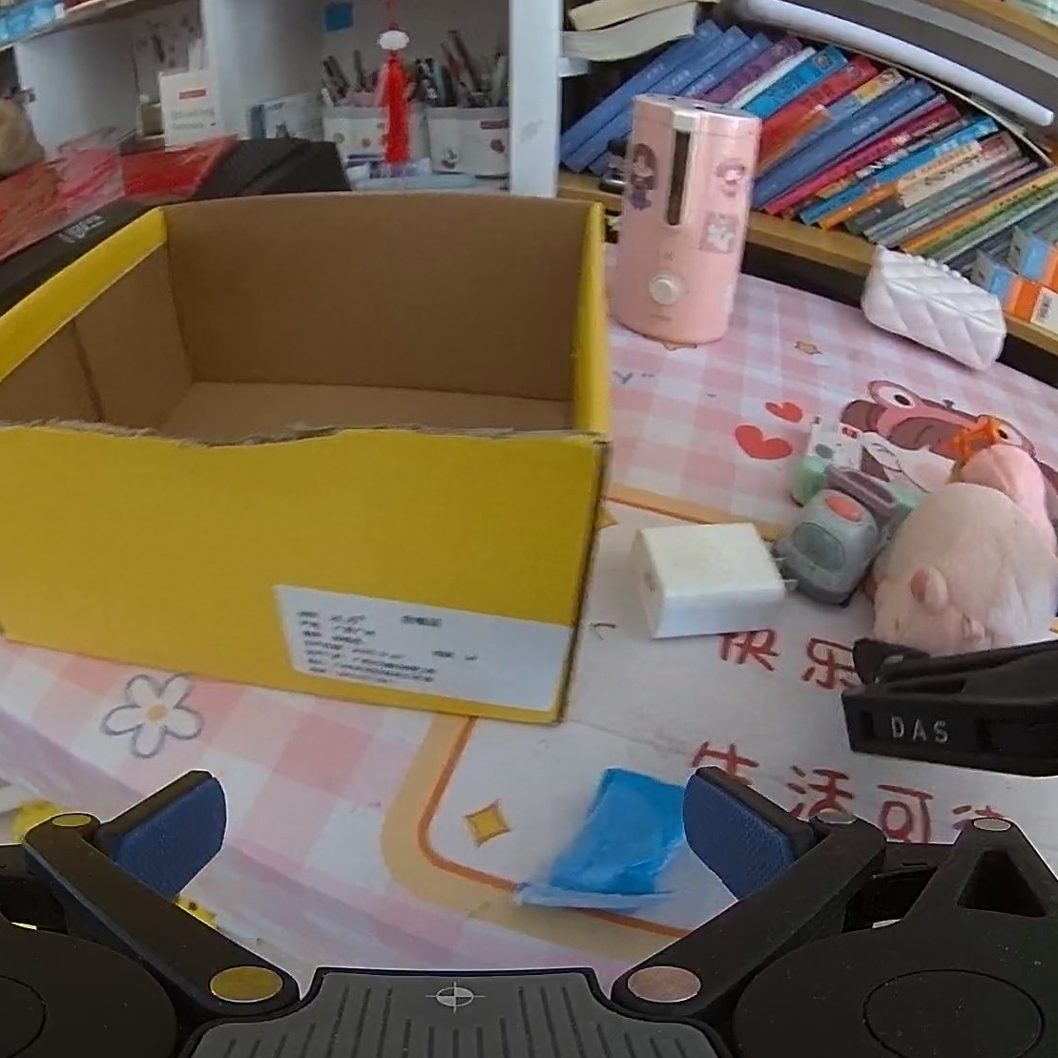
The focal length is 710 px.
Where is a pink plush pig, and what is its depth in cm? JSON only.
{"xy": [962, 562], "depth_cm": 19.7}
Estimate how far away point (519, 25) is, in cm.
45.8
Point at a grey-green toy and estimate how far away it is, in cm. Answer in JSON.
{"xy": [833, 543], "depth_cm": 25.9}
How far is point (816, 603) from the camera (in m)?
0.280
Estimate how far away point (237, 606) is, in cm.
21.9
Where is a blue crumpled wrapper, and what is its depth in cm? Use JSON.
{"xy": [613, 848], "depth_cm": 19.0}
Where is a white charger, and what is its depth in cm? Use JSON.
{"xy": [709, 581], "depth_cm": 25.3}
